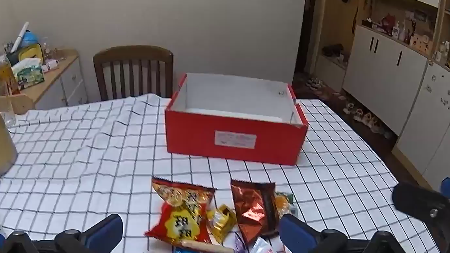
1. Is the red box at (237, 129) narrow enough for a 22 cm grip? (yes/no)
No.
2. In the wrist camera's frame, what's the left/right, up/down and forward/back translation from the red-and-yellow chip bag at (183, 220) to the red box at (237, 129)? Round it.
9 cm to the right; 14 cm up; 12 cm forward.
